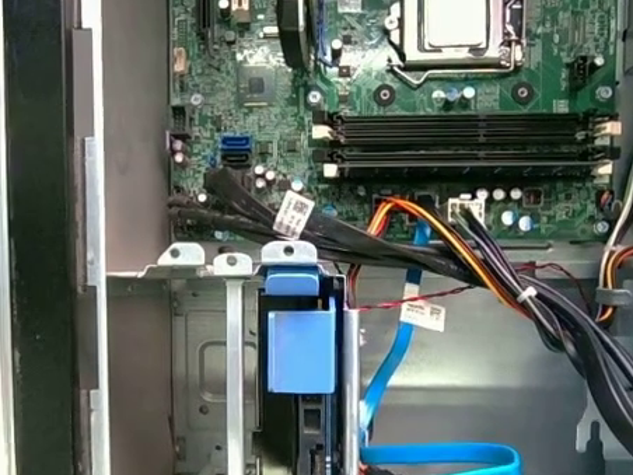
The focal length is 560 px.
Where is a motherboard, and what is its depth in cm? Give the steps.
Location: (348, 90)
Edge pixels: (171, 107), (615, 107)
Size in the image = 615 - 171 = 444 px
Actual size ≈ 24.0 cm
Depth = focal length × actual size / size in the image = 560 × 24.0 / 444 = 30.3 cm
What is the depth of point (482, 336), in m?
0.328
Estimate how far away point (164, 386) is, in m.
0.313
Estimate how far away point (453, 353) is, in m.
0.330
